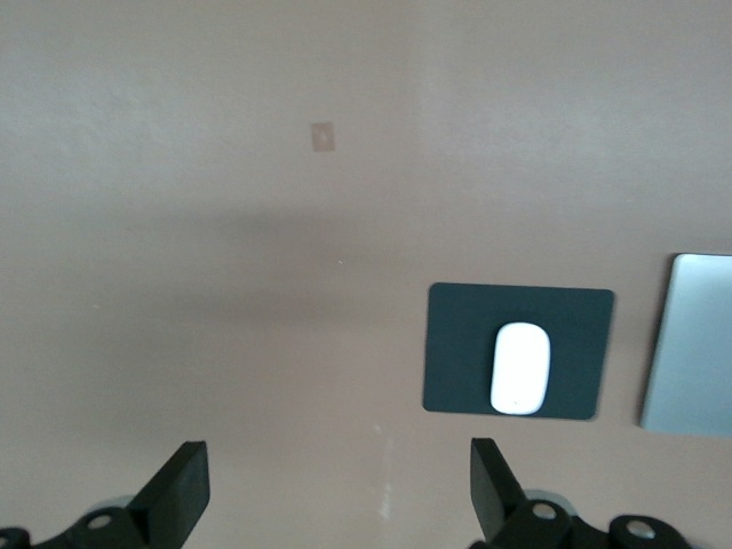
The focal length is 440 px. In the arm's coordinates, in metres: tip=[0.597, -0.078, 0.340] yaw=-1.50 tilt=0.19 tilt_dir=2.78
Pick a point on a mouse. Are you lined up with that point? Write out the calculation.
Mouse: at (522, 357)
Spot straight below the gripper: (384, 256)
Error right in the picture ≈ 0.154 m
Error up in the picture ≈ -0.113 m
Picture right, in the arm's axes = (cos(yaw), sin(yaw)) = (cos(-1.50), sin(-1.50)) = (0.071, -0.997)
Picture up, in the arm's axes = (-sin(yaw), cos(yaw)) = (0.997, 0.071)
Move = error right * picture right + error up * picture up = 0.154 * (0.071, -0.997) + (-0.113) * (0.997, 0.071) = (-0.102, -0.162) m
New position = tip + move = (0.597, -0.078) + (-0.102, -0.162) = (0.495, -0.240) m
Distance to move = sqrt((-0.102)^2 + (-0.162)^2) = 0.191 m
Lined up (within 0.02 m)? 0.191 >= 0.02, so no
